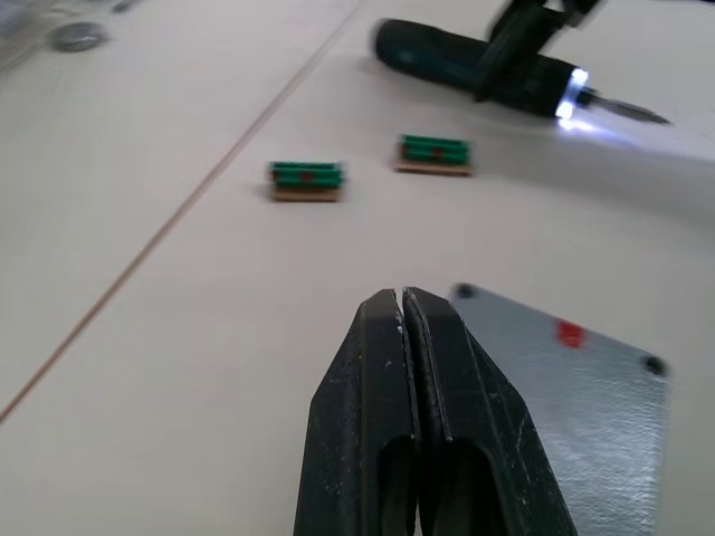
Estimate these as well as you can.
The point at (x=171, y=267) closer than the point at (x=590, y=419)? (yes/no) No.
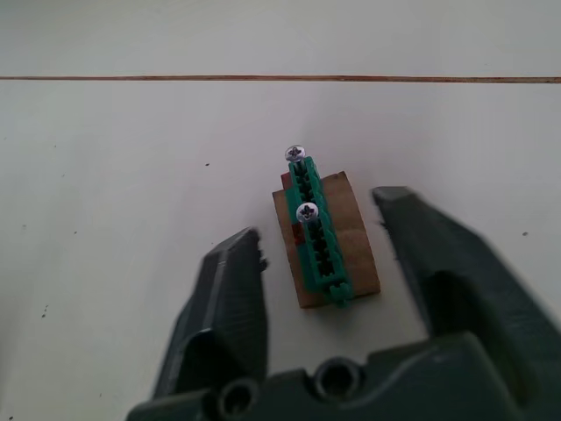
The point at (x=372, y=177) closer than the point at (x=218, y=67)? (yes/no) Yes.
